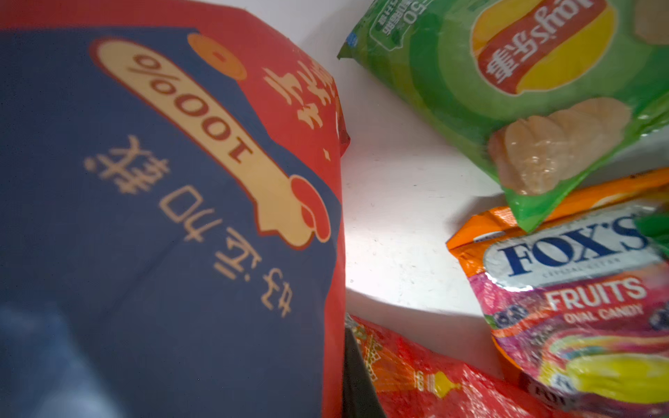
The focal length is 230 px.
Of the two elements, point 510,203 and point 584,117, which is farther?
point 510,203

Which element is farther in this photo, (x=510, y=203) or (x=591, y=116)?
(x=510, y=203)

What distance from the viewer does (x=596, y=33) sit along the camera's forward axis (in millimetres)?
142

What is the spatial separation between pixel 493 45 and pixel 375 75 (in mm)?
92

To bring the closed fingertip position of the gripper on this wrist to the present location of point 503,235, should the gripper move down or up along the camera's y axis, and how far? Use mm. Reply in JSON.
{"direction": "up", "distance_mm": 29}

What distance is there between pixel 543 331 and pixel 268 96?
0.209m

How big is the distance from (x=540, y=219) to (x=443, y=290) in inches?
3.56

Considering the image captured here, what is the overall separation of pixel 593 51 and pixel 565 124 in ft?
0.147

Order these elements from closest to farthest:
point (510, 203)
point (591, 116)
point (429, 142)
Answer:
point (591, 116) → point (510, 203) → point (429, 142)

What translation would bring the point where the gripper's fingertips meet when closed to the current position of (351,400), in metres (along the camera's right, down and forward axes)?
(0.006, -0.002, -0.033)

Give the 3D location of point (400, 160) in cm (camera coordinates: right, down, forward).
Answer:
(6.5, -4.1, 22.9)

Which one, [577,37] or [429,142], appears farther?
[429,142]

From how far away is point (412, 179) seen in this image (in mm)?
224

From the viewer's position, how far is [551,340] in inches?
5.95

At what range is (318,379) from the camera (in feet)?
0.193

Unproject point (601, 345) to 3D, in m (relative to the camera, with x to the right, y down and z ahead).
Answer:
(0.159, 0.078, 0.138)

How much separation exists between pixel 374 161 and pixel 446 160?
6.7 centimetres

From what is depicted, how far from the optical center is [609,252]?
141mm

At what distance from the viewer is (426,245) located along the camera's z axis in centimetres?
21.7

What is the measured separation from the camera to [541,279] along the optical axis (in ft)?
0.507

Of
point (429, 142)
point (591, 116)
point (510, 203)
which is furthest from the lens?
point (429, 142)

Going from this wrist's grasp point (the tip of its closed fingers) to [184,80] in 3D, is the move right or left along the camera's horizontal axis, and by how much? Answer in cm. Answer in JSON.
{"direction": "left", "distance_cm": 4.0}

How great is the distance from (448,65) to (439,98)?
2.1cm

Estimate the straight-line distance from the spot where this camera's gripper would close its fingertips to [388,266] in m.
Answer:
0.147

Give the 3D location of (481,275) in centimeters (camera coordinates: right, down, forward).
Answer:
(11.1, 4.9, 17.6)

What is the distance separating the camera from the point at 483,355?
0.198m

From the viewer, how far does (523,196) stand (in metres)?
0.160
